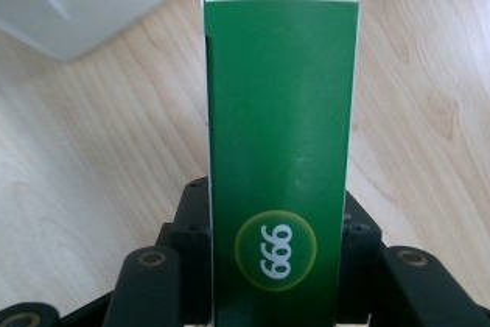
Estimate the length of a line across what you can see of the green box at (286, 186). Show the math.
True size ≈ 2.7 cm
Opposite edges: (210, 186), (344, 186)
Size in the image = 344 − 210 = 134 px
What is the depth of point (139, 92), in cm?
22.8
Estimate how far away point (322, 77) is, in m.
0.063
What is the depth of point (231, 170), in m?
0.067
